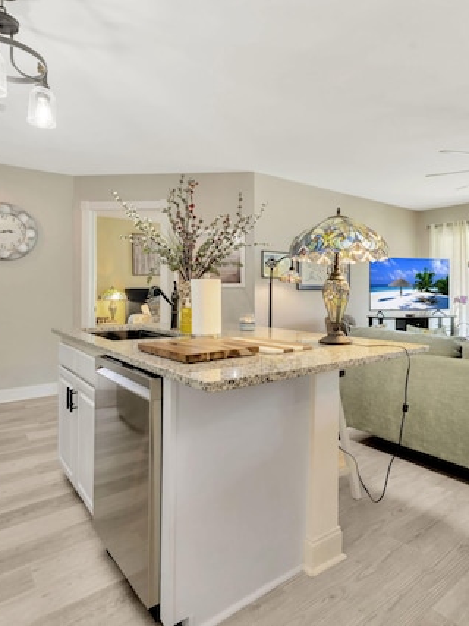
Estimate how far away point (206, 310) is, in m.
1.993
